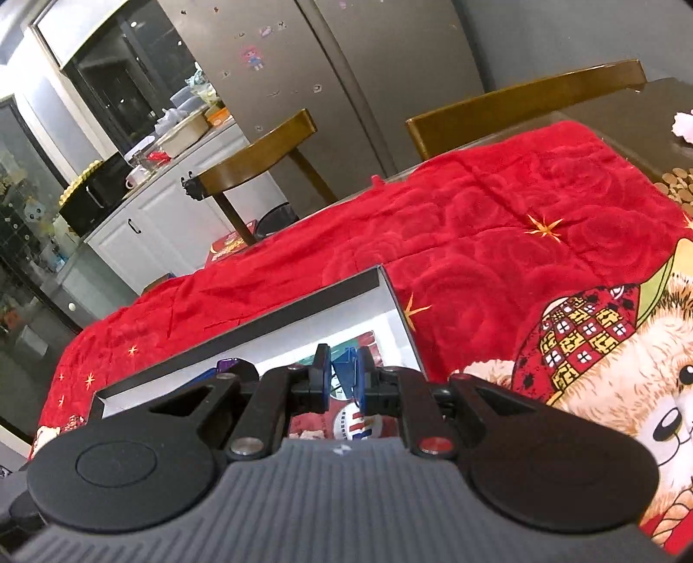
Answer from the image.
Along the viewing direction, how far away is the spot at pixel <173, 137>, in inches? Close to 55 inches.
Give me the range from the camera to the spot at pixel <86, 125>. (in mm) Somewhere near 1457 millimetres.
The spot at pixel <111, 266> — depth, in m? Its depth is about 1.74 metres.
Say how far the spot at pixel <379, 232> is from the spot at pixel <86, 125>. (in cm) My estimate is 230 centimetres.
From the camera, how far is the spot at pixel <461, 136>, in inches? 16 inches or so.
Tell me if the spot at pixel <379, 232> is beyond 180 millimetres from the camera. yes
